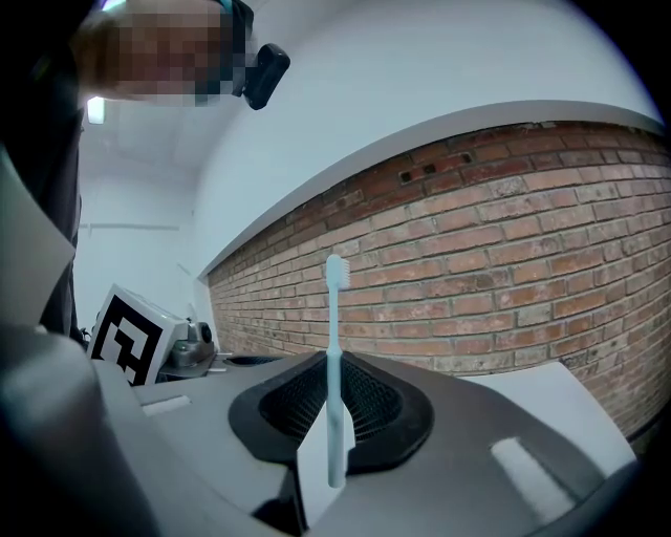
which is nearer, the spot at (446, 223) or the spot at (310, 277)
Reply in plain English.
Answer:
It's the spot at (446, 223).
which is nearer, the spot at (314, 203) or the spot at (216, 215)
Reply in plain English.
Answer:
It's the spot at (314, 203).
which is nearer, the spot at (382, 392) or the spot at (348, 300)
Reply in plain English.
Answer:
It's the spot at (382, 392).
